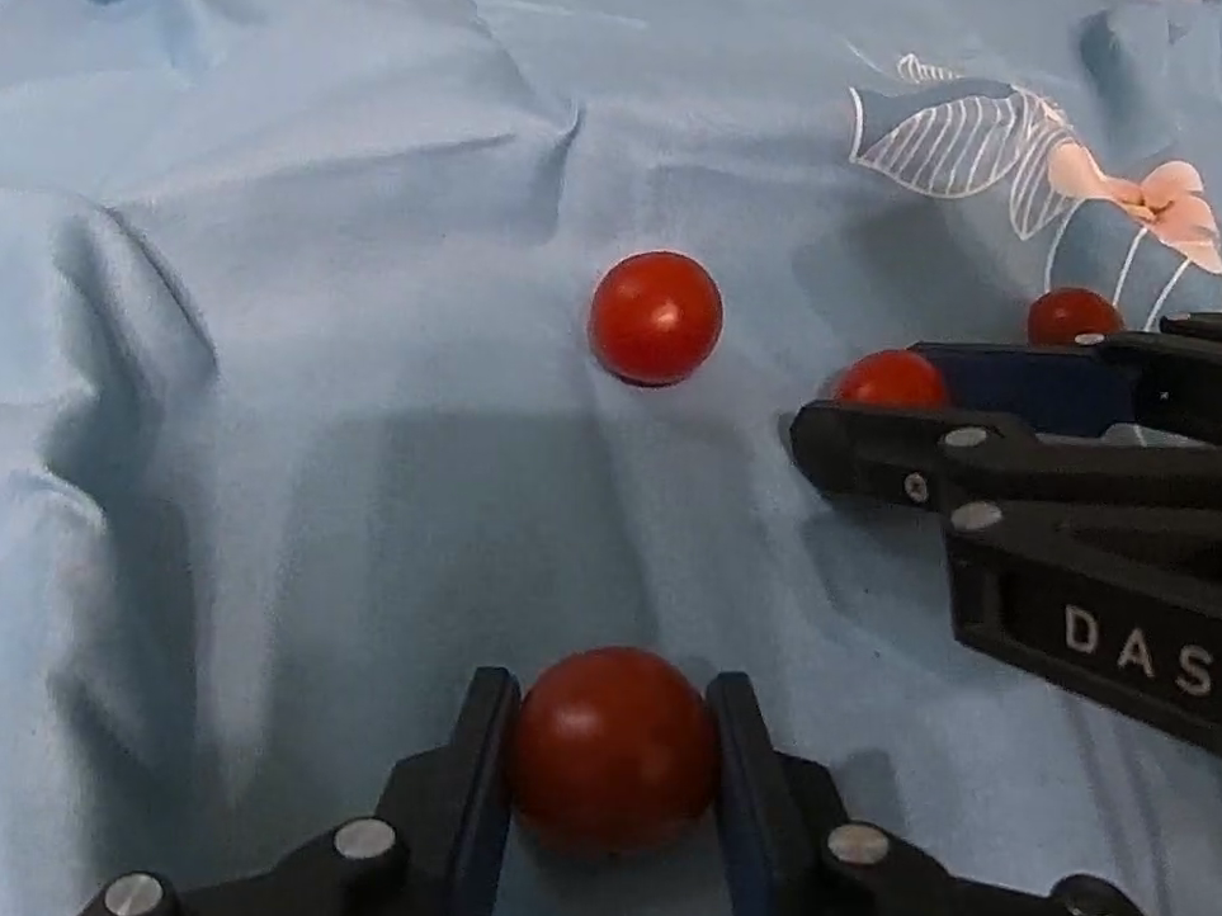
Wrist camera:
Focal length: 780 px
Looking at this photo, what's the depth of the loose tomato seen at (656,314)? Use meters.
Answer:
Maybe 0.150 meters.
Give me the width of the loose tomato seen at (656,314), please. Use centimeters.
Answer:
That'd be about 2.7 centimeters.
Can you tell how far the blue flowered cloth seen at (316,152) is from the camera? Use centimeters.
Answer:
Around 14.7 centimeters.
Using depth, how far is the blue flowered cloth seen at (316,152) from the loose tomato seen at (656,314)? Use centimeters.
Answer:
They're about 8.2 centimeters apart.
